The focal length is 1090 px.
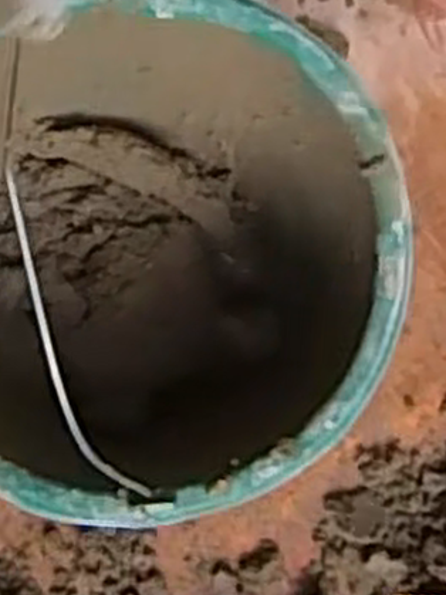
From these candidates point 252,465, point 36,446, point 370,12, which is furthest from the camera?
point 370,12

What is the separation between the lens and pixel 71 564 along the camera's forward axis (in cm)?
66.1

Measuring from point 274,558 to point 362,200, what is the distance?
245mm

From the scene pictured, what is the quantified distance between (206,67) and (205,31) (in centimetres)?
2.9

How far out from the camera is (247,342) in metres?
0.64

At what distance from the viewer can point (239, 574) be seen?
2.199 feet

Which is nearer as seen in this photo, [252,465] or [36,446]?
[252,465]

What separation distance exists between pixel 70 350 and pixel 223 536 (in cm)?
15.2

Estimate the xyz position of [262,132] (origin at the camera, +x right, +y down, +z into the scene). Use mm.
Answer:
(22, -93, 615)

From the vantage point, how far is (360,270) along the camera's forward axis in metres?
0.56

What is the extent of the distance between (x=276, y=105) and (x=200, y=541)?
10.68 inches

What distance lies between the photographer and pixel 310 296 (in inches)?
24.28

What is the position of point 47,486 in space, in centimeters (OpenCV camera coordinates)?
(-8.2, 8.8, 50.4)

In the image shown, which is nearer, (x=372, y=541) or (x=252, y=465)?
(x=252, y=465)

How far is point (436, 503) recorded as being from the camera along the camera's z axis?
0.68m

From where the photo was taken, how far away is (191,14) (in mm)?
551

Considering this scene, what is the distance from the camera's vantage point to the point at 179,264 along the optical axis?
66.8cm

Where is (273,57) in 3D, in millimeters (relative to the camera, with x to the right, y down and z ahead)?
(26, -124, 559)

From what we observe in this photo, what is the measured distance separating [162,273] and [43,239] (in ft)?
0.25

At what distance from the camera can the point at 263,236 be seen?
2.192 ft

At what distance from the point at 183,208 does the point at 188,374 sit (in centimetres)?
10.6

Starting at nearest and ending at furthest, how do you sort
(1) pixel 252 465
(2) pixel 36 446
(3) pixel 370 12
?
(1) pixel 252 465 → (2) pixel 36 446 → (3) pixel 370 12
